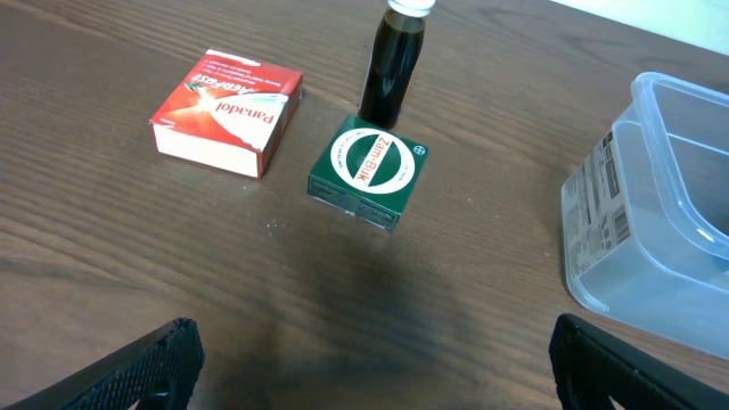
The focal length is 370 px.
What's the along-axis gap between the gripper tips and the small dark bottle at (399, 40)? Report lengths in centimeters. About 18.9 cm
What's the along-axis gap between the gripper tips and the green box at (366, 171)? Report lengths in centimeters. About 15.1 cm
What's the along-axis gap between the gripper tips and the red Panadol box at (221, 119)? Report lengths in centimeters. About 16.3 cm
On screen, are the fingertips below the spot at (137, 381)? No
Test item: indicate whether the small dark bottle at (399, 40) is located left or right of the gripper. Right
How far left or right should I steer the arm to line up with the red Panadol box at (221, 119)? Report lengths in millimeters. 92 mm left
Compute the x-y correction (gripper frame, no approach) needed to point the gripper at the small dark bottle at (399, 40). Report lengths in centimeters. 2.1 cm right, 6.3 cm up
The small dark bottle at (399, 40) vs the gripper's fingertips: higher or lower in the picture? Higher
